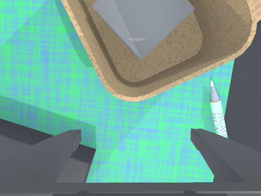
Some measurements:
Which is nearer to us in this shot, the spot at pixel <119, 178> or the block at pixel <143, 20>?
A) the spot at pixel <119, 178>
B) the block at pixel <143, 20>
B)

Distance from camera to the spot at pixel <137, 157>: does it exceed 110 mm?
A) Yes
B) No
A)

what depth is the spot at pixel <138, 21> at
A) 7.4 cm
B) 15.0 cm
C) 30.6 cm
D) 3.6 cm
B)

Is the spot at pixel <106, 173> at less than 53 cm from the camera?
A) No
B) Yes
B)

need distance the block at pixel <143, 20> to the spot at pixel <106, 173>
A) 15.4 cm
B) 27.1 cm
A)

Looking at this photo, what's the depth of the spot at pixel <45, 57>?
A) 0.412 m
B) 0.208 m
B)

